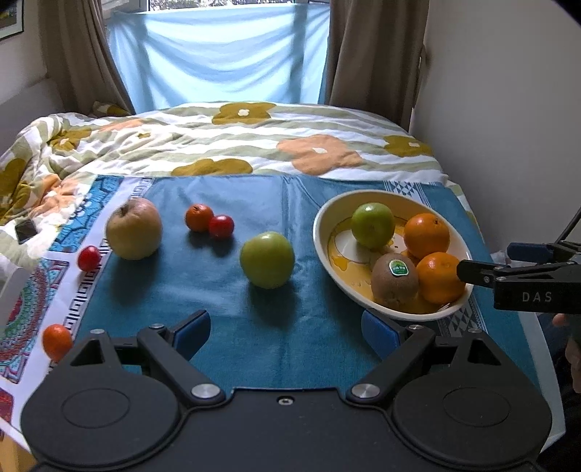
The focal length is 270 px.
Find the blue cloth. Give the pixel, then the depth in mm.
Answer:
(225, 291), 271 mm

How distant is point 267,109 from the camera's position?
1.096m

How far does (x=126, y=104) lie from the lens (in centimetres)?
129.4

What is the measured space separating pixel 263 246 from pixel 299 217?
11.7cm

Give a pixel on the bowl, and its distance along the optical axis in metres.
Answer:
[323,236], 0.303 metres

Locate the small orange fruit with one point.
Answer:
(57, 341)

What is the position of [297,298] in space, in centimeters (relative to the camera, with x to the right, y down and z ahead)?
(1.1, 4.6, 26.7)

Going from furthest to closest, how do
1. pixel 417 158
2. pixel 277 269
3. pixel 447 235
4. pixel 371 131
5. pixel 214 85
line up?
pixel 214 85, pixel 371 131, pixel 417 158, pixel 447 235, pixel 277 269

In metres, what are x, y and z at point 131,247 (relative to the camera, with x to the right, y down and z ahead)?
(-0.168, -0.005, 0.260)

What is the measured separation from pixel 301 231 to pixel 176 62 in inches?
60.06

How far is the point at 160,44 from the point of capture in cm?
108.9

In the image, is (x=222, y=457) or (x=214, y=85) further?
(x=214, y=85)

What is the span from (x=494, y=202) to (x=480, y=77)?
505 mm

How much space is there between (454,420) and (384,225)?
0.260m

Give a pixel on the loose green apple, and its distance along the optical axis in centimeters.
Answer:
(267, 260), 25.0 centimeters

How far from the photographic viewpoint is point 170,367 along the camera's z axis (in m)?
0.071

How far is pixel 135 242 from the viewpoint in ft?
0.852

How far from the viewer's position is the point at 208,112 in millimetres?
1097

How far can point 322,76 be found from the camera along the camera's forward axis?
4.242 ft

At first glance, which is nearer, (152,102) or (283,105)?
(283,105)

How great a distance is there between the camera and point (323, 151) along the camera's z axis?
0.873m
